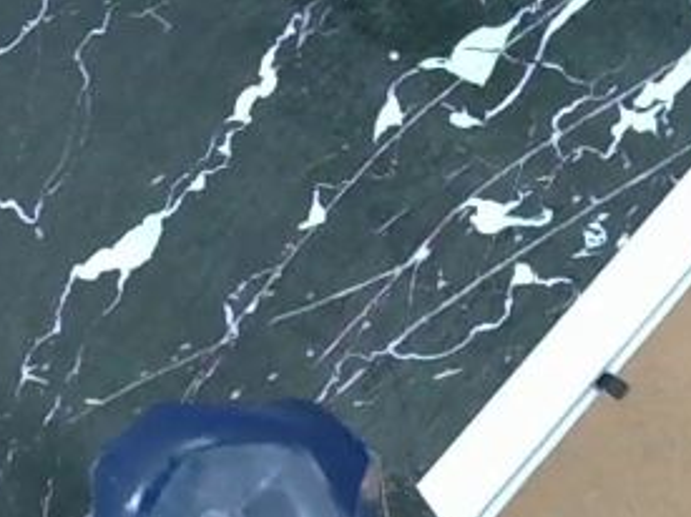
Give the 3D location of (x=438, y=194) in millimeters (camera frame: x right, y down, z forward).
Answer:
(24, -16, 289)

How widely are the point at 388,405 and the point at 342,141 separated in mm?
76

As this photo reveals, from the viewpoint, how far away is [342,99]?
0.306 metres

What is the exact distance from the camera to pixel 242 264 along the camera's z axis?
29.2cm

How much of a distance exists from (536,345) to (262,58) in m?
0.115

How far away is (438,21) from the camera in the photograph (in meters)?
0.310

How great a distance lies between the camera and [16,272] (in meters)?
0.304

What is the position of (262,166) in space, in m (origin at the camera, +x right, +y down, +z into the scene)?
(-0.023, -0.024, 0.302)

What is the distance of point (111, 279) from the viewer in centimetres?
29.8

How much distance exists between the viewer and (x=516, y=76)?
0.978ft

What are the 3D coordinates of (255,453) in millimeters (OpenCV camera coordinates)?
(-7, 15, 84)

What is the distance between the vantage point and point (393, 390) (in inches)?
10.64

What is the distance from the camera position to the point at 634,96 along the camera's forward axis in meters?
0.289

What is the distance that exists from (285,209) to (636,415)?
10.8 cm

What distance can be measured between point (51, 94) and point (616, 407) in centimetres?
18.6

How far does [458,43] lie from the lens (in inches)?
12.04

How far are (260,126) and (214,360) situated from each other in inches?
2.68
